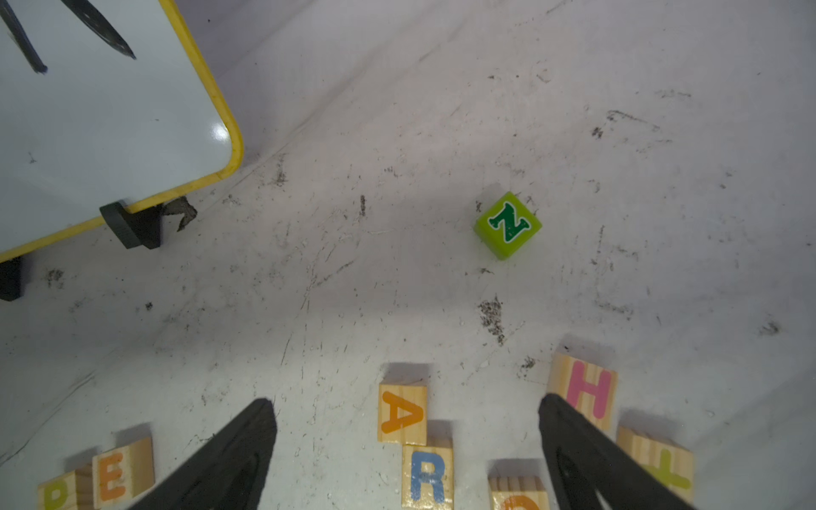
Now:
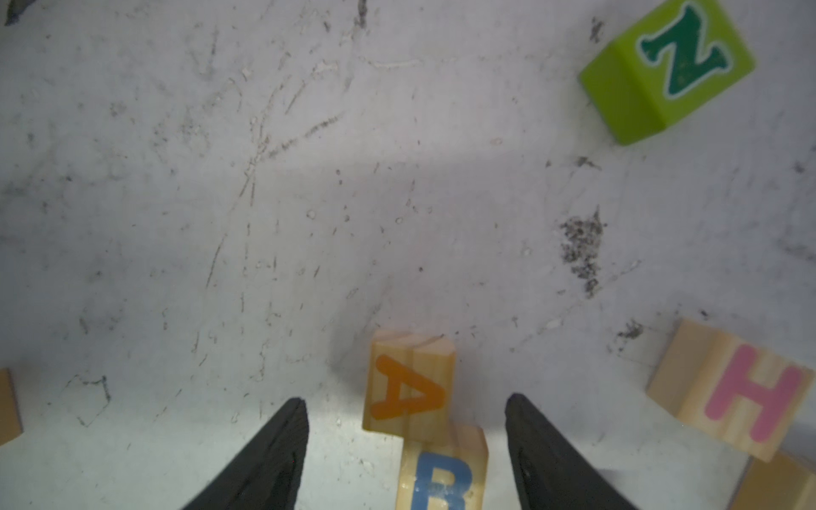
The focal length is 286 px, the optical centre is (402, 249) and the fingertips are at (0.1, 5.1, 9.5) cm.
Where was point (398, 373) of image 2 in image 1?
[395, 401]
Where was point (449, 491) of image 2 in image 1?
[432, 476]
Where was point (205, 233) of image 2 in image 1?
[281, 332]
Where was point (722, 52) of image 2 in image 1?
[525, 221]
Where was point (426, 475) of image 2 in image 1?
[417, 467]
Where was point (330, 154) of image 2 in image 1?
[350, 280]
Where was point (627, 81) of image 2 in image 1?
[489, 235]
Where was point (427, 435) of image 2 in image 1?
[415, 439]
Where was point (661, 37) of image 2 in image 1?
[497, 217]
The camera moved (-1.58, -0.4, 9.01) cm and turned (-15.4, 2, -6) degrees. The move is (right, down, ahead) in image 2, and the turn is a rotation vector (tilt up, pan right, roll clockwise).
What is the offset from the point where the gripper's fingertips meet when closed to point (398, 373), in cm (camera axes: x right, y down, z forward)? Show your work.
Match in image 1: (395, 401)
Lens distortion: small, but non-square pixels can throw off triangulation
Estimated depth ≈ 9.8 cm
Right of the camera ≈ -0.1 cm
Down from the camera ≈ 4.0 cm
Offset = (right, down, depth) - fingertips = (-0.1, 4.0, 9.8) - (0.1, 5.1, 9.5) = (-0.2, -1.1, 0.3) cm
Would the fingertips close on that exact spot? maybe
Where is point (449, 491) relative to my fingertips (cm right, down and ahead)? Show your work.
Match in image 1: (432, 476)
Lens distortion: small
Corrected for the turn = (432, 476) rotated by (15.4, -2, 6) degrees = (402, 372)
Shift in y = 372 - 491 = -119 px
Pixels from centre = 372 - 249 = 123 px
Depth = (focal length * move down - pixels from centre * move ahead) / shift = (286 * (-0.4) - 123 * 9.01) / (-119) = (-114.4 - 1108.23) / (-119) = -1222.63 / (-119) = 10.3 cm
Right of the camera ≈ 1.7 cm
Down from the camera ≈ 8.1 cm
Offset = (right, down, depth) - fingertips = (1.7, 8.1, 10.3) - (0.1, 5.1, 9.5) = (1.6, 3.0, 0.8) cm
Would the fingertips close on that exact spot? no
